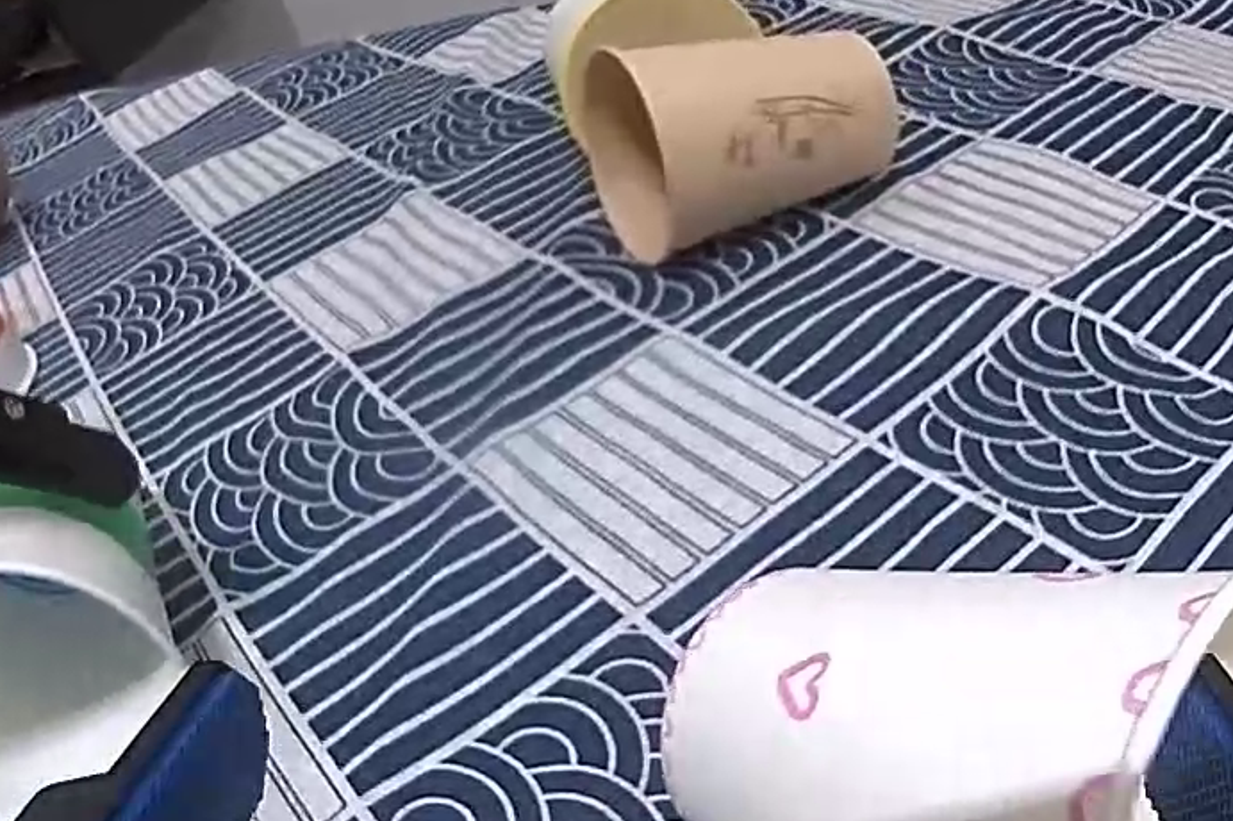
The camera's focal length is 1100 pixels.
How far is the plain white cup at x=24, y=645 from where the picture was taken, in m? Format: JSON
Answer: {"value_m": 0.213}
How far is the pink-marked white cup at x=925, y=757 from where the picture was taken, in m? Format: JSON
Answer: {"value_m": 0.115}
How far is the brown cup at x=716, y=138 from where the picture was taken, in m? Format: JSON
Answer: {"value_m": 0.317}
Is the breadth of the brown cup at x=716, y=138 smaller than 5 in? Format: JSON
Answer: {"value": true}
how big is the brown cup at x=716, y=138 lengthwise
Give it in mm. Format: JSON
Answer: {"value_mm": 105}
